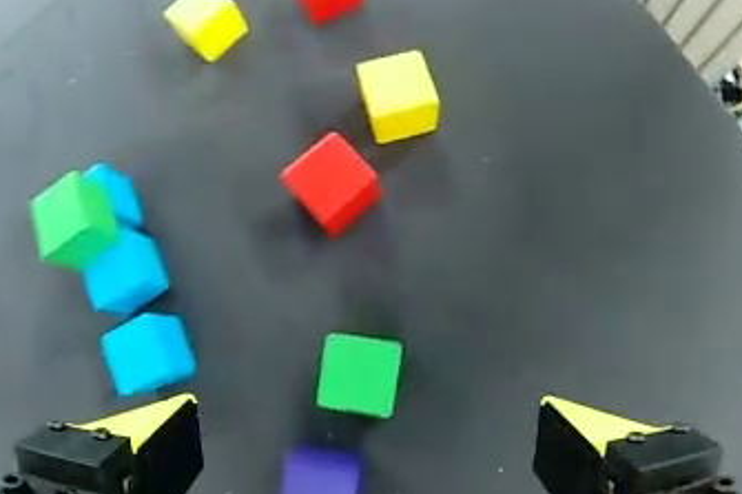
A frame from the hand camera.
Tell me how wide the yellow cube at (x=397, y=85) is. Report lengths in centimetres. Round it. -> 3 cm
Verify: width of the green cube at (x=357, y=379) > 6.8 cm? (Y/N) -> N
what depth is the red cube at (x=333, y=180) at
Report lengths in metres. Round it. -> 0.20 m
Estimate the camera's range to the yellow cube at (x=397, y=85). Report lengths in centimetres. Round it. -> 20 cm
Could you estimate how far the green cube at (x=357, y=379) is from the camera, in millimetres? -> 178 mm
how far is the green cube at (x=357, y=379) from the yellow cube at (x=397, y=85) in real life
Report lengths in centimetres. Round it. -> 13 cm
